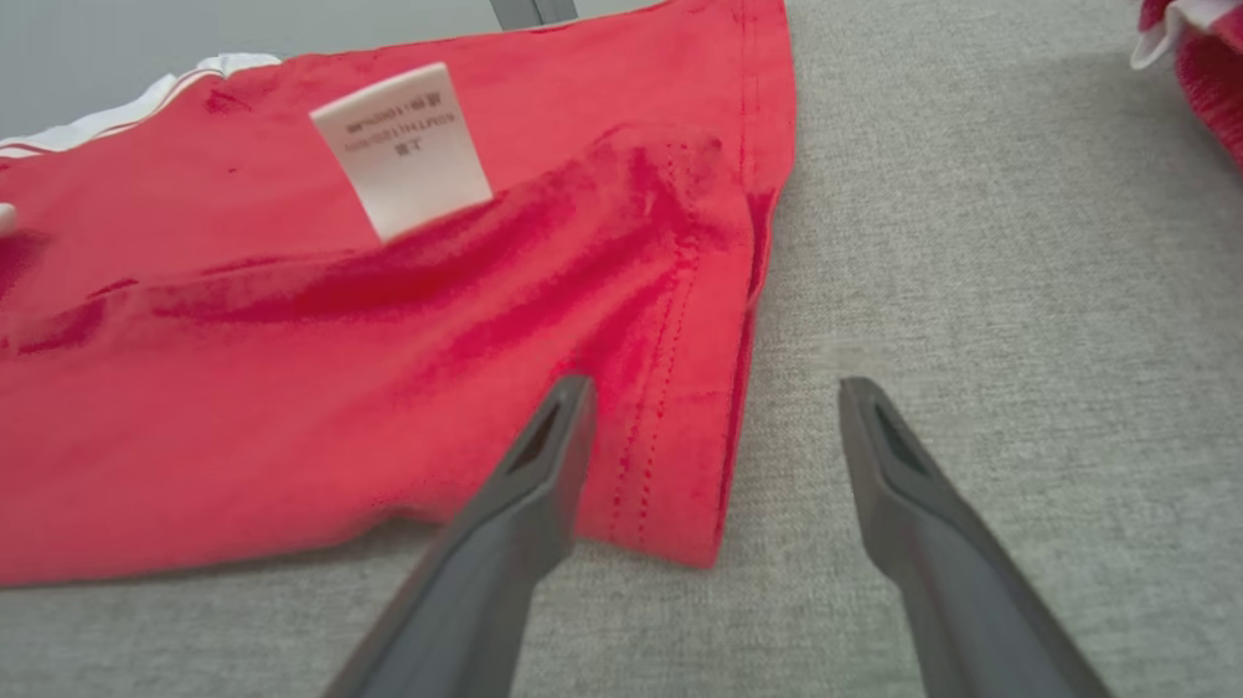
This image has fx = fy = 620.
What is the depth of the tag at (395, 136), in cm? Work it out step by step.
Physical size: about 3.1 cm
Endpoints: (375, 83), (429, 220)
Size in pixels = sqrt((429 - 375)^2 + (220 - 83)^2) = 147 px
Distance = focal length * physical size / size in pixels = 620 * 3.1 / 147 = 13.1 cm
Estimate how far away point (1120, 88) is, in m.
0.18
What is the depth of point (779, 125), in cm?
18.1
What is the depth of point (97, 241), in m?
0.21
